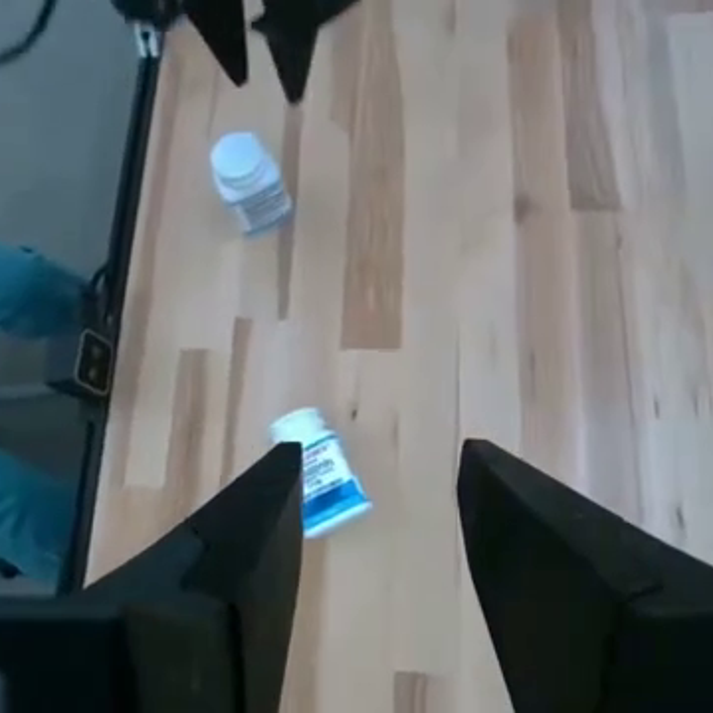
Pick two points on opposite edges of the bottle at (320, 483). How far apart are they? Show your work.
True size: about 8.2 cm
Opposite edges: (287, 417), (340, 523)
Size in pixels = sqrt((340 - 287)^2 + (523 - 417)^2) = 119 px
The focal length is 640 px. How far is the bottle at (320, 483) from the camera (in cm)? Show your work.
Depth = focal length * true size / size in pixels = 640 * 8.2 / 119 = 44.1 cm
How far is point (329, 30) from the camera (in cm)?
59.7
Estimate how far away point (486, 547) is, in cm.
9.1
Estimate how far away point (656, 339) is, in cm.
46.7
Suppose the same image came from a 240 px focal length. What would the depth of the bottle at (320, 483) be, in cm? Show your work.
Depth = focal length * true size / size in pixels = 240 * 8.2 / 119 = 16.5 cm
